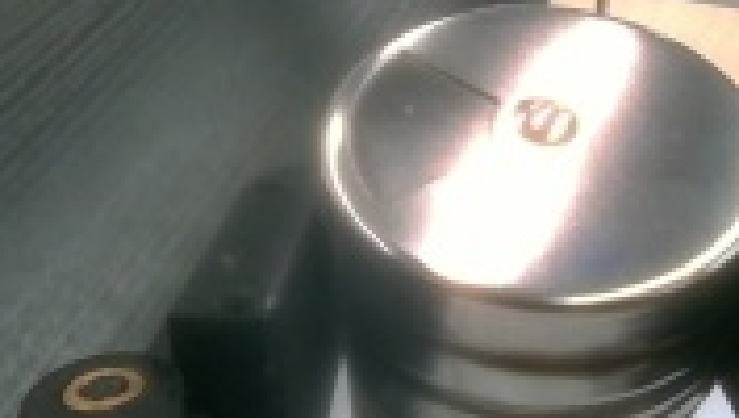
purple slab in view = no
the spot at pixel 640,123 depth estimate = 2.8 in
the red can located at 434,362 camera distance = not in frame
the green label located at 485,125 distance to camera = not found
